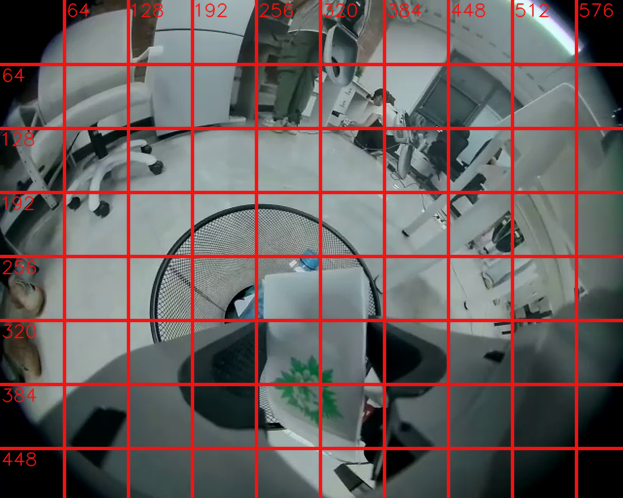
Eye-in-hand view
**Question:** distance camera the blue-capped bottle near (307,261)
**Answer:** Approx. 8.8 inches

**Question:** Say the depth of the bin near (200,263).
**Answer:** Approx. 6.1 inches

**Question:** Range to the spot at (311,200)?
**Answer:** Approx. 25.7 inches

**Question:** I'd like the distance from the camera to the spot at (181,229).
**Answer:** Approx. 14.6 inches

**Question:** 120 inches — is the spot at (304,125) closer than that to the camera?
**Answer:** Yes

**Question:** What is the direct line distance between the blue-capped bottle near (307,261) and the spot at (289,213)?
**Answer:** Approx. 3.0 inches

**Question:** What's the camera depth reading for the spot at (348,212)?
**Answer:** Approx. 27.8 inches

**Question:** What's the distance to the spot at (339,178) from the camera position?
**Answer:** Approx. 34.9 inches

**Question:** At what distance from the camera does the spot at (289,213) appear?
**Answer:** Approx. 7.7 inches

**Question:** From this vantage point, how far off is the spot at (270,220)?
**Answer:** Approx. 7.9 inches

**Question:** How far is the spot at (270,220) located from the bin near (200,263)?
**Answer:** Approx. 4.2 inches

